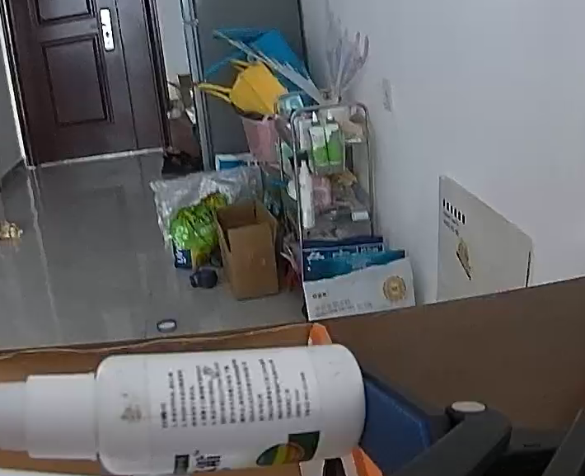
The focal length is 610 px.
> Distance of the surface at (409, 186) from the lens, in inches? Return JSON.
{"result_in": 64.8}
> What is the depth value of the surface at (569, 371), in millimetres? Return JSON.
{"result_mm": 400}
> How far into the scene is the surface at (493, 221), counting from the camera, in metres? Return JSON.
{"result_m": 1.157}
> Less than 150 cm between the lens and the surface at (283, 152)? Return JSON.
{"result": false}
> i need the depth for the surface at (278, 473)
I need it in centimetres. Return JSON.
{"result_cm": 32.8}
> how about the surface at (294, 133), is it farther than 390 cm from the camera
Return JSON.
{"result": false}
